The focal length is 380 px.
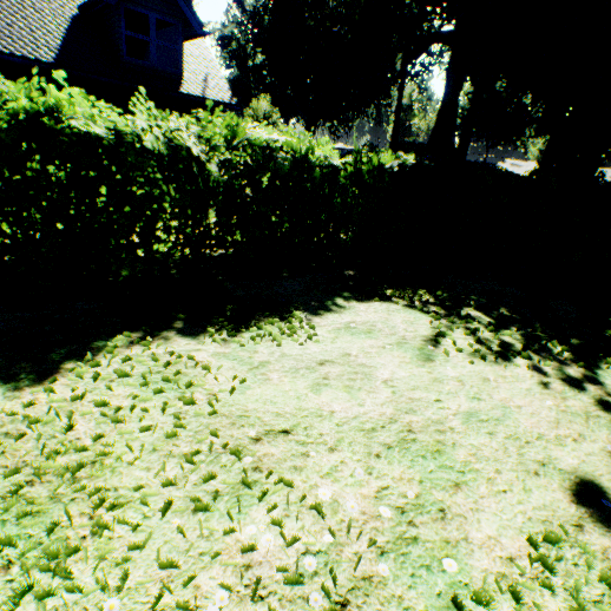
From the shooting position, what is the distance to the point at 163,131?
5.47m

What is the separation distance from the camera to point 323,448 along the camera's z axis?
9.22ft

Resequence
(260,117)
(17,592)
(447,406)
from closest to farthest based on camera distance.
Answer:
1. (17,592)
2. (447,406)
3. (260,117)

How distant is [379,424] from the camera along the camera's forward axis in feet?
10.4

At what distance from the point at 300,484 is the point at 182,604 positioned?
3.04 ft

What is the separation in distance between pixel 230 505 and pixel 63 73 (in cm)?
460

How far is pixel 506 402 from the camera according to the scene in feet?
12.1

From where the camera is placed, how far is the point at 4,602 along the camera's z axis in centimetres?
173

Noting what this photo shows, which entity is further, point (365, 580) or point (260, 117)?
point (260, 117)

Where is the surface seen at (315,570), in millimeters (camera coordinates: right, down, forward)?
(58, 1463, 1989)

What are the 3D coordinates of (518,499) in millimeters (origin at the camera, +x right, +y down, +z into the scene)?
(1537, 1404, 2581)

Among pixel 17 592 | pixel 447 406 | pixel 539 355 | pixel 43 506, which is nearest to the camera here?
pixel 17 592

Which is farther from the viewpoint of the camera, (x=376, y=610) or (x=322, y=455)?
(x=322, y=455)

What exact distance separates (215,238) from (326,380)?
3.72 metres

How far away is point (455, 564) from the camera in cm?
196

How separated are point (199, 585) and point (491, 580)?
1.63m

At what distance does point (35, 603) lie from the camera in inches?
70.3

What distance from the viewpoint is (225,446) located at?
267 cm

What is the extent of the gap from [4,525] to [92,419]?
867 mm

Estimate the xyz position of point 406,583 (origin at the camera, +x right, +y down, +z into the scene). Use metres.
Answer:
(0.56, 1.54, 1.97)

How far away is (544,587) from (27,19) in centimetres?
1709

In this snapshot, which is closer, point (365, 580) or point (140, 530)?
point (365, 580)

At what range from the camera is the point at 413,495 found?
247cm
